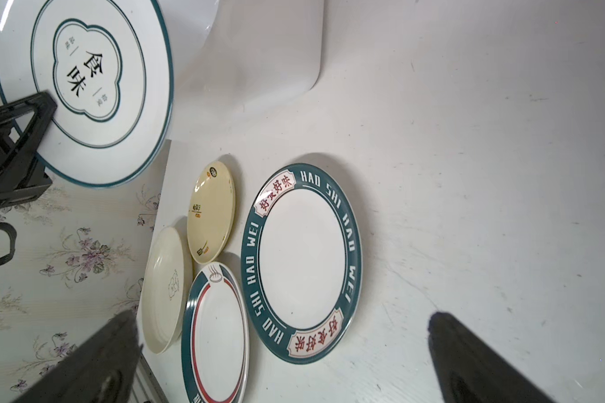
The fingertips would come level with the cream plate at (208, 226) after a forward move of 337 mm.
In the photo, the cream plate at (208, 226) is found to the left of the gripper.
